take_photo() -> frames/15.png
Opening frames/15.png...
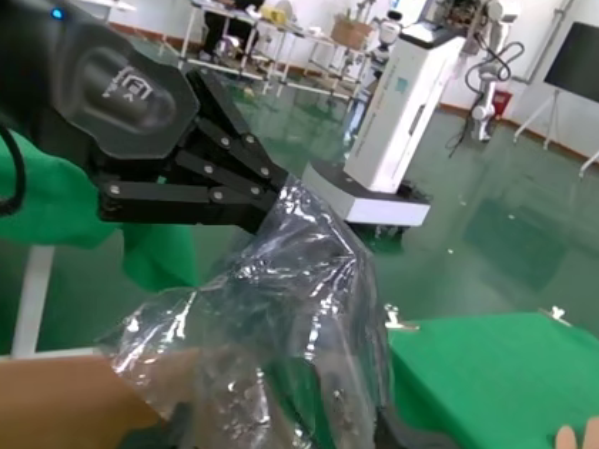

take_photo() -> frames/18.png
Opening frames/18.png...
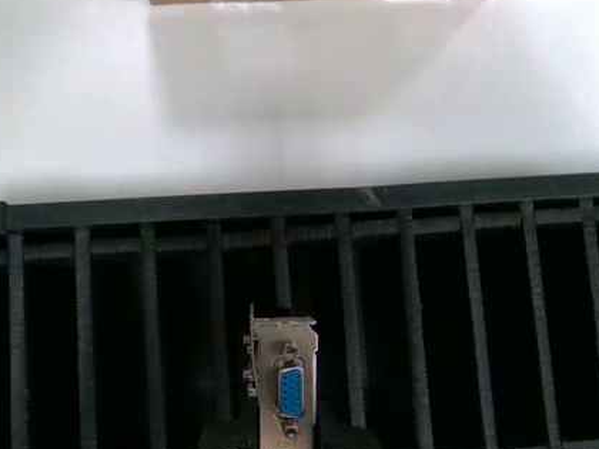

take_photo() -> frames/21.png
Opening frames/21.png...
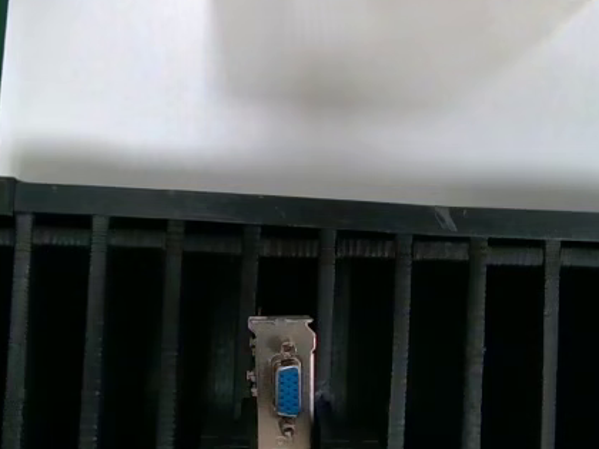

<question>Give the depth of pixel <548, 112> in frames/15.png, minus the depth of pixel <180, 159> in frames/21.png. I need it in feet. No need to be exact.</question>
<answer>25</answer>
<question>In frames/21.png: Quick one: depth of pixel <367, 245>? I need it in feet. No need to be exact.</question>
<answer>1</answer>
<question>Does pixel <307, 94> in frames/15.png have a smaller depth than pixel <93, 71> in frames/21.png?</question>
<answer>no</answer>
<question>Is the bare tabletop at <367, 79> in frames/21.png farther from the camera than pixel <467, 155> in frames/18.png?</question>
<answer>no</answer>
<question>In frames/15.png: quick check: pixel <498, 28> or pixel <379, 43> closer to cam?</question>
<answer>pixel <498, 28></answer>
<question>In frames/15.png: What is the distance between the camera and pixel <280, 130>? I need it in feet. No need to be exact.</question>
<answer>16</answer>
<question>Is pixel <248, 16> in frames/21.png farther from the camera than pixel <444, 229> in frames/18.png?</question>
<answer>yes</answer>
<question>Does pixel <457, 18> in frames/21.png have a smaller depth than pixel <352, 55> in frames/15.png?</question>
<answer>yes</answer>
